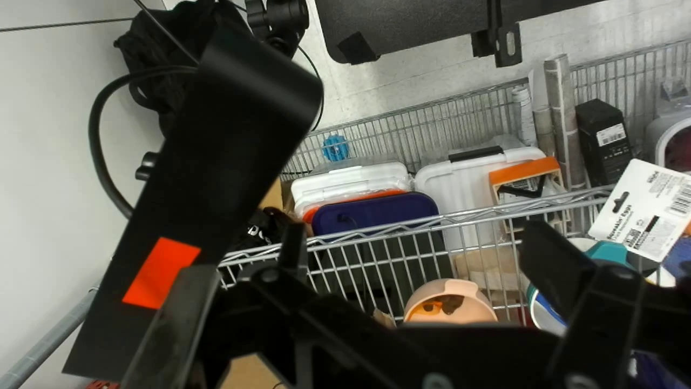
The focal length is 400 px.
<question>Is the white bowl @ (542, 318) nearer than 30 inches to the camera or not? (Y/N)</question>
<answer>Y</answer>
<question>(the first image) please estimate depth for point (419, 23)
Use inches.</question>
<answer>14.6</answer>
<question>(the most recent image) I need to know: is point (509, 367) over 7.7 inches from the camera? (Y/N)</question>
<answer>N</answer>
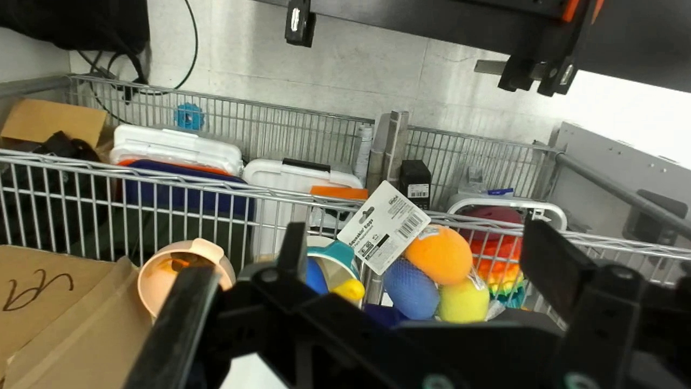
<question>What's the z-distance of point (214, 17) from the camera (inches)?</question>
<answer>43.6</answer>
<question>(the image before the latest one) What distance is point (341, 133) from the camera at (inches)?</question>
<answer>47.3</answer>
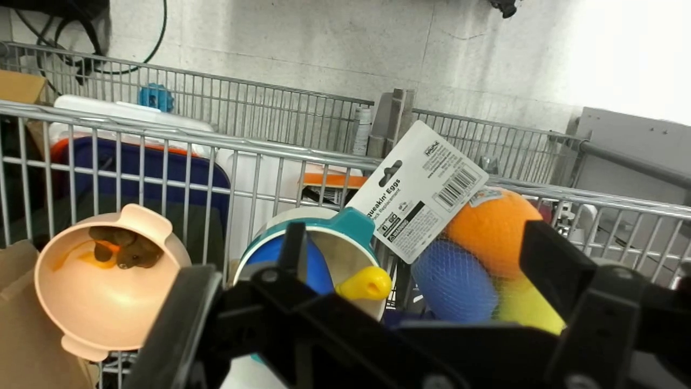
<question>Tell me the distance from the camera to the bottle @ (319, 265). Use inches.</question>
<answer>12.7</answer>
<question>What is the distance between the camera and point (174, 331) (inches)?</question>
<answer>3.5</answer>
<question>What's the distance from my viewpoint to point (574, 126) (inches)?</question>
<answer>41.0</answer>
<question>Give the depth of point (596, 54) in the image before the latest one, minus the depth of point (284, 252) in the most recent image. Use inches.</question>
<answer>11.0</answer>
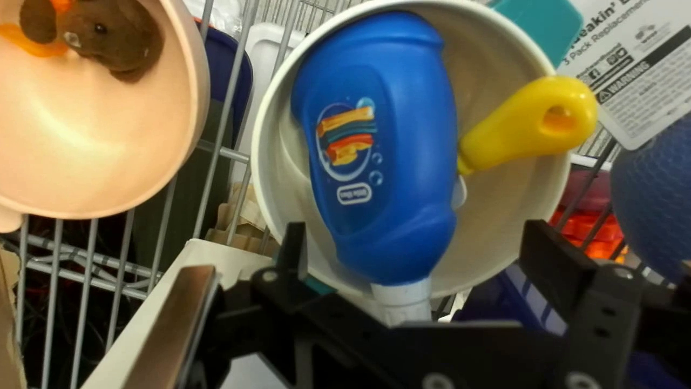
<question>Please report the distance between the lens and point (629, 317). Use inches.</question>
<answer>3.5</answer>
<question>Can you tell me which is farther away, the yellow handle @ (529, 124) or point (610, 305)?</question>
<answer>yellow handle @ (529, 124)</answer>
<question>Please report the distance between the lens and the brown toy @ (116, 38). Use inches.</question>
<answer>6.6</answer>
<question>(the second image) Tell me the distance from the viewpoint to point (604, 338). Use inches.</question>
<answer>3.3</answer>
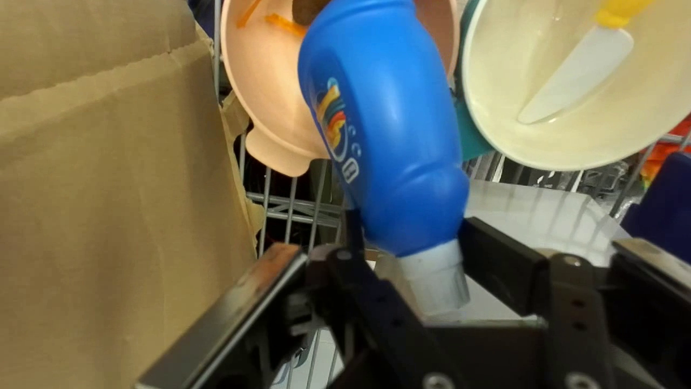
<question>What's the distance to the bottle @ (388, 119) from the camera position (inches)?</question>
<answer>5.7</answer>
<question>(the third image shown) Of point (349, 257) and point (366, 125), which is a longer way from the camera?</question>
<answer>point (366, 125)</answer>
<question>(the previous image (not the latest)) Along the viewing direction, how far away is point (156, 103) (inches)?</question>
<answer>7.9</answer>
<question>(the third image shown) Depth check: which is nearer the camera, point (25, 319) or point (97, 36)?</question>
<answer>point (25, 319)</answer>
